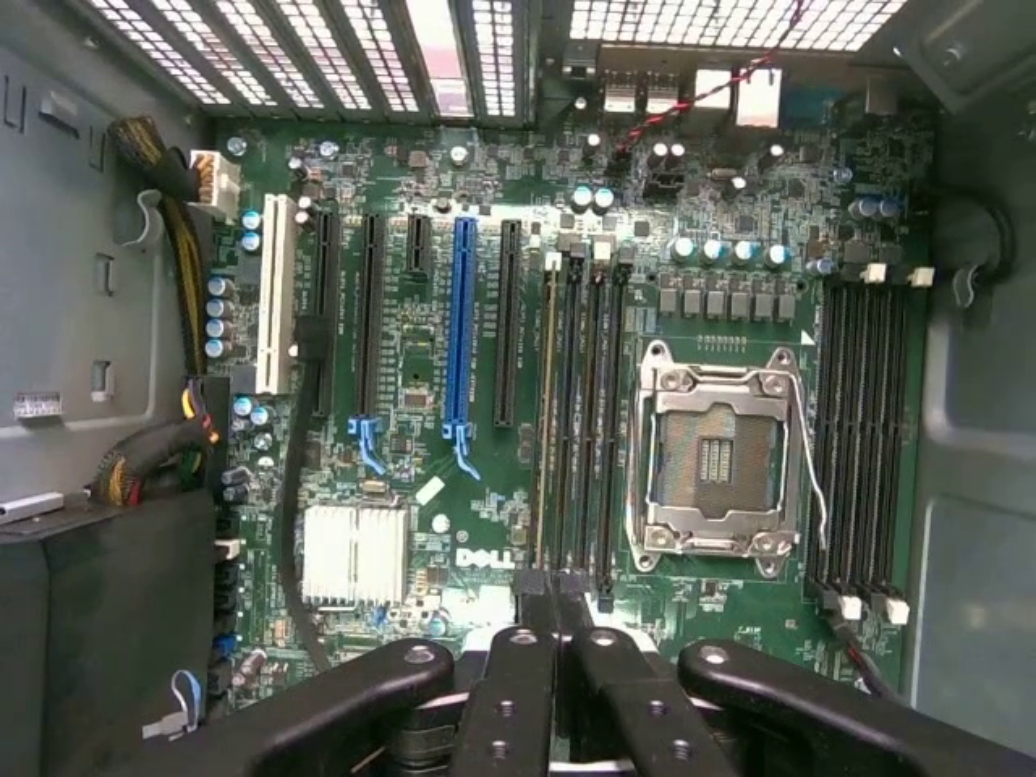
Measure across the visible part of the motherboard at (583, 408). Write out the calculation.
Physical size ~ 30.7 cm
Edge pixels: (236, 412), (919, 405)
Size in pixels = sqrt((919 - 236)**2 + (412 - 405)**2) = 683 px
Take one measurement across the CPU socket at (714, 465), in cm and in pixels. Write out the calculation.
Physical size ~ 8.4 cm
Edge pixels: (710, 554), (719, 367)
Size in pixels = sqrt((719 - 710)**2 + (554 - 367)**2) = 187 px
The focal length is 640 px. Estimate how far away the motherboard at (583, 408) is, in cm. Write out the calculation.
Distance from the camera = focal length * physical size / size in pixels = 640 * 30.7 / 683 = 28.8 cm
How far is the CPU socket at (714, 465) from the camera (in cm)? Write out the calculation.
Distance from the camera = focal length * physical size / size in pixels = 640 * 8.4 / 187 = 28.7 cm
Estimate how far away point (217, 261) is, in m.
0.290
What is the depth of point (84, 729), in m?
0.193
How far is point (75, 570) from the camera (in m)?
0.186
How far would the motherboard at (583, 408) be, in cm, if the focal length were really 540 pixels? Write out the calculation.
Distance from the camera = focal length * physical size / size in pixels = 540 * 30.7 / 683 = 24.3 cm
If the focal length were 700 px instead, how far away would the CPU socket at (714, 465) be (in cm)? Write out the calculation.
Distance from the camera = focal length * physical size / size in pixels = 700 * 8.4 / 187 = 31.4 cm
